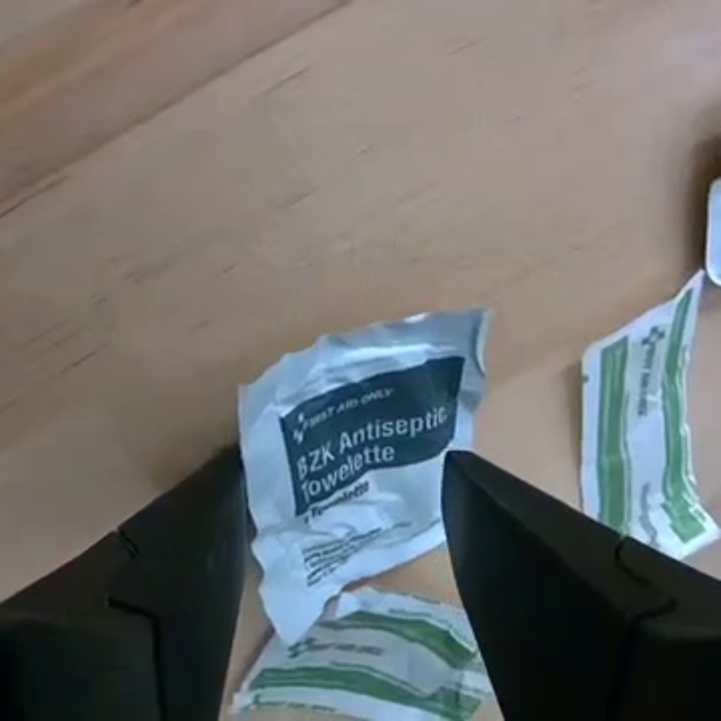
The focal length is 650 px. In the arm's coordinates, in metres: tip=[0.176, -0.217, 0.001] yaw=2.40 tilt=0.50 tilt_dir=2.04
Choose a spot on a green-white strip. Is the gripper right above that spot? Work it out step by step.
Green-white strip: pixel (641, 409)
Going straight down, the gripper lands at: (344, 478)
Gap right in the picture ≈ 0.070 m
Gap up in the picture ≈ -0.005 m, after correcting for the viewing angle (in raw pixels, the point is above the landing spot)
Picture right, in the arm's axes = (cos(yaw), sin(yaw)) = (cos(2.40), sin(2.40)) = (-0.737, 0.675)
Picture up, in the arm's axes = (-sin(yaw), cos(yaw)) = (-0.675, -0.737)
Move = gap right × picture right + gap up × picture up = 0.070 × (-0.737, 0.675) + (-0.005) × (-0.675, -0.737) = (-0.048, 0.051) m
Target = tip + move = (0.176, -0.217) + (-0.048, 0.051) = (0.128, -0.166) m
Distance to move = √((-0.048)² + 0.051²) = 0.070 m
Lined up (within 0.02 m)? 0.070 ≥ 0.02, so no
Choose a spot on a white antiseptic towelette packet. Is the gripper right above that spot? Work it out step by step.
White antiseptic towelette packet: pixel (365, 459)
Going straight down, the gripper lands at: (344, 478)
Gap right in the picture ≈ -0.001 m
Gap up in the picture ≈ 0.009 m
Picture right, in the arm's axes = (cos(yaw), sin(yaw)) = (cos(2.40), sin(2.40)) = (-0.737, 0.675)
Picture up, in the arm's axes = (-sin(yaw), cos(yaw)) = (-0.675, -0.737)
Move = gap right × picture right + gap up × picture up = -0.001 × (-0.737, 0.675) + 0.009 × (-0.675, -0.737) = (-0.005, -0.007) m
Target = tip + move = (0.176, -0.217) + (-0.005, -0.007) = (0.171, -0.224) m
Distance to move = √((-0.005)² + (-0.007)²) = 0.009 m
Lined up (within 0.02 m)? 0.009 < 0.02, so yes
